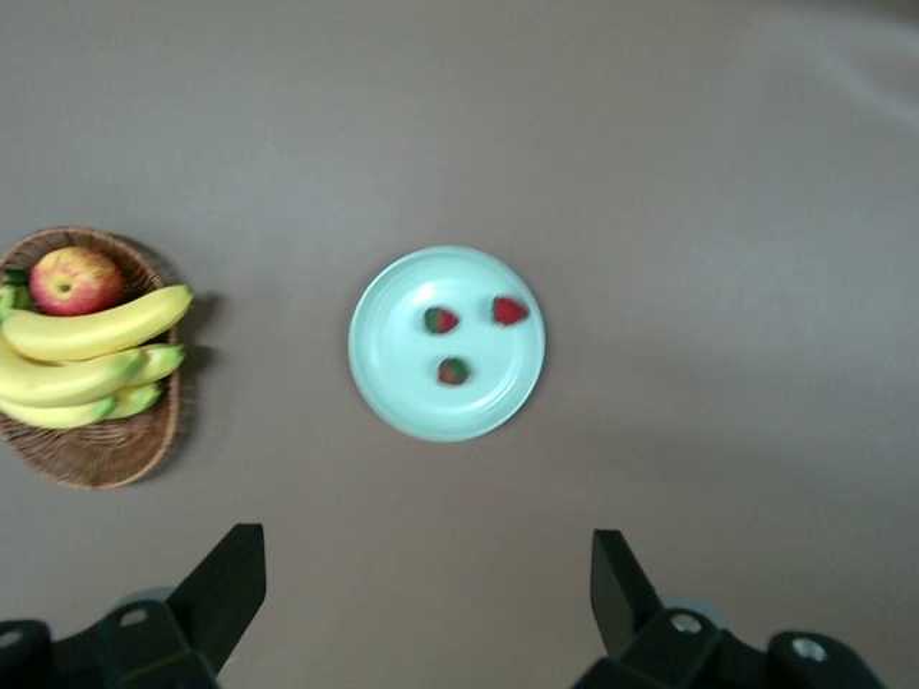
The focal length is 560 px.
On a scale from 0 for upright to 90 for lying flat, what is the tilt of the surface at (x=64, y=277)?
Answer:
Approx. 79°
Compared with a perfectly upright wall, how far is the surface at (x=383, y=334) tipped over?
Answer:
Approx. 71°
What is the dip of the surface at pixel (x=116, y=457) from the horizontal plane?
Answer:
Approx. 30°
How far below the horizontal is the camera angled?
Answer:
Approx. 83°
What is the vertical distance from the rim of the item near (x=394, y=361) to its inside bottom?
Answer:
Approx. 2.0 cm
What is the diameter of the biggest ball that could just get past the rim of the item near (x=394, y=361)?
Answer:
Approx. 19.0 cm
